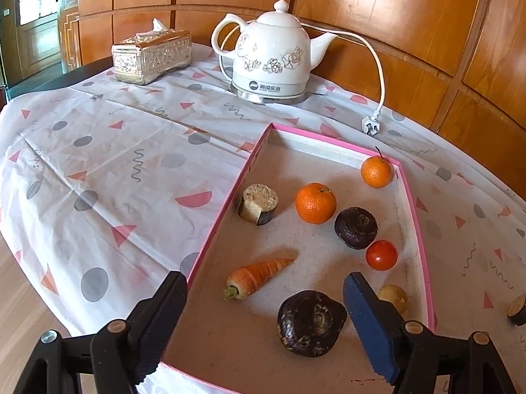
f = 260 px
Measured across, the smaller orange seen at (316, 200) comes to 38 millimeters.
Seen from the camera, the pink tray seen at (226, 344) lies at a depth of 159 millimeters.
The vector from the white kettle seen at (274, 56) to the pink tray seen at (226, 344) has a length of 417 millimeters.
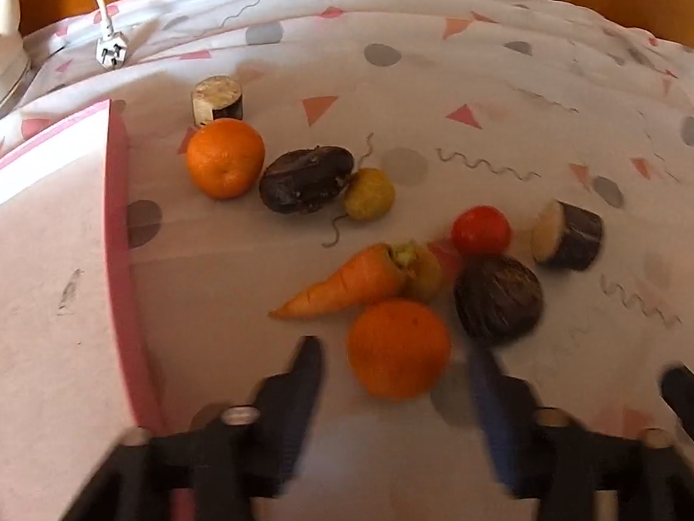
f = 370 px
Measured across, the orange seen at (398, 344) comes to 38 millimeters.
Seen from the camera, the orange seen at (398, 344) lies at a depth of 127 millimeters.
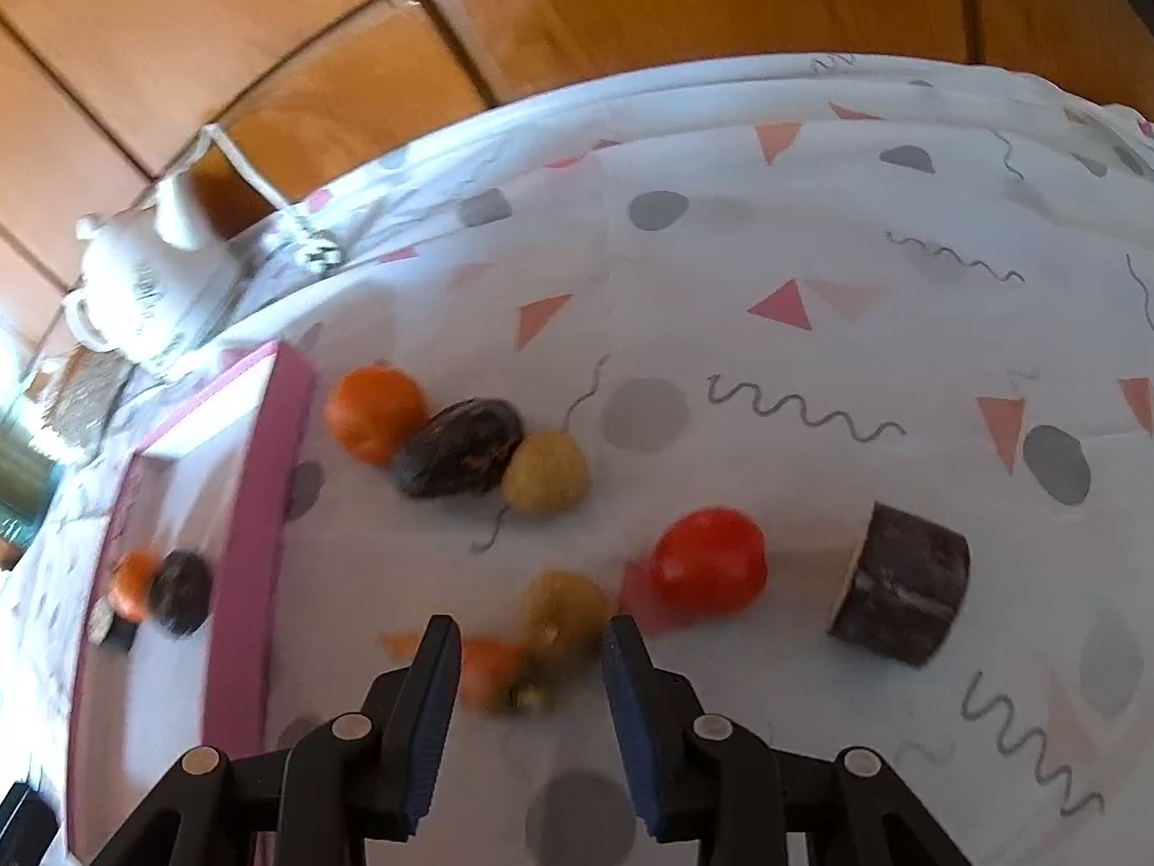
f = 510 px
Measured across, the brown fruit seen at (548, 480) comes to 27 millimeters.
Seen from the camera, the tomato seen at (709, 567) lies at a depth of 120 millimeters.
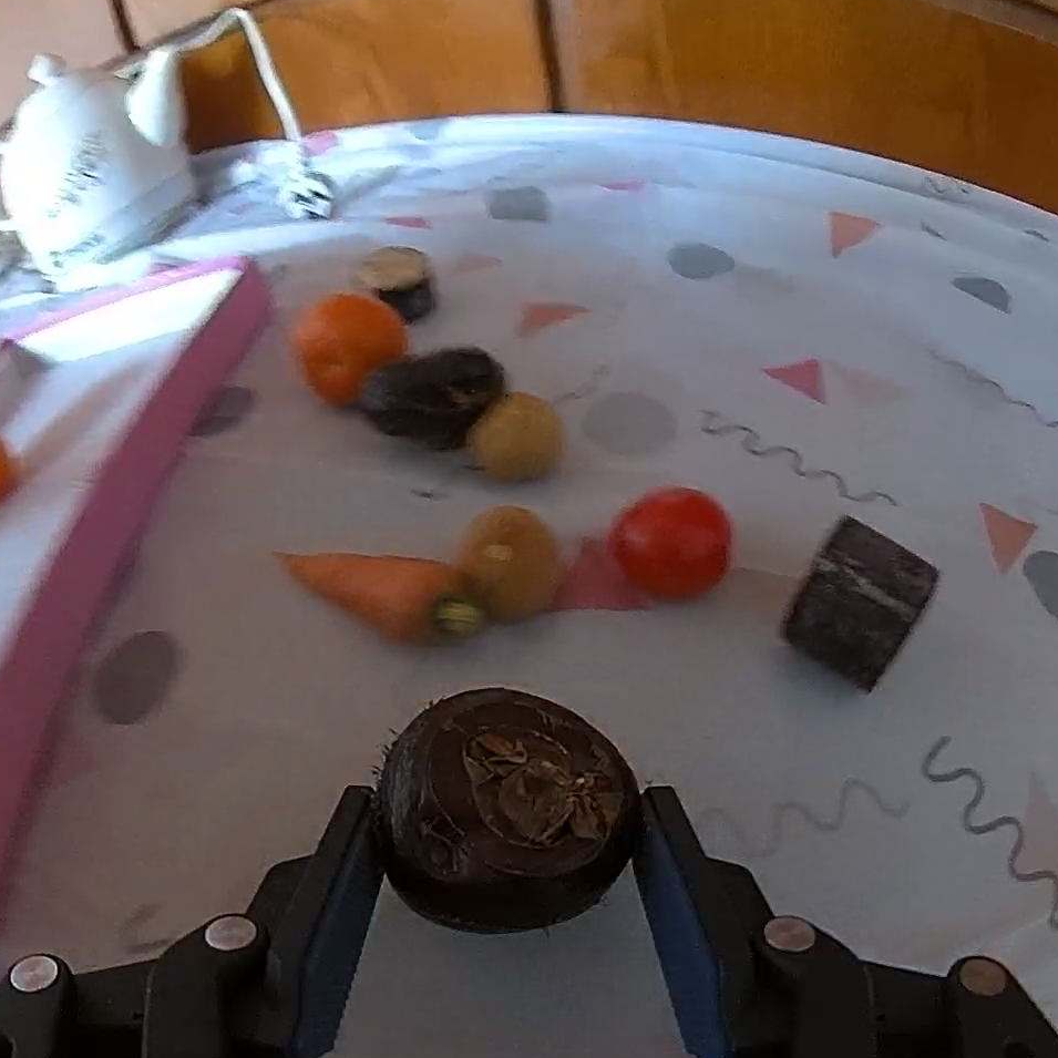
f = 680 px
Measured across, the small yellow fruit seen at (519, 440) comes to 27 millimeters.
Seen from the camera, the orange seen at (346, 336) lies at a depth of 212 millimeters.
